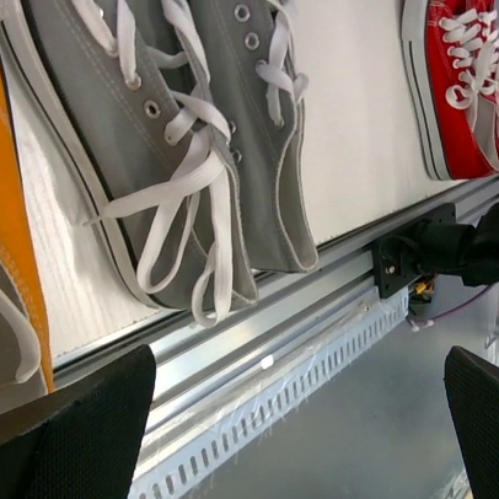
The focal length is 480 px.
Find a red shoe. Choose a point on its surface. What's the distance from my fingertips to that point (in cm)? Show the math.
Where the fingertips would meet: pixel (298, 356), depth ~ 14.9 cm
Red shoe: pixel (444, 42), depth ~ 50.9 cm
Ahead = object depth - fingertip depth = 50.9 - 14.9 = 36.0 cm
Right of the fingertips ~ 14.7 cm
Down from the fingertips ~ -29.0 cm
Total distance = sqrt(ahead**2 + right**2 + down**2) = sqrt(36.0**2 + 14.7**2 + (-29.0)**2) = 48.5 cm
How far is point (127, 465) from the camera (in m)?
0.126
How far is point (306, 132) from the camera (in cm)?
41.5
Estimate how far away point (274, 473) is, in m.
0.448
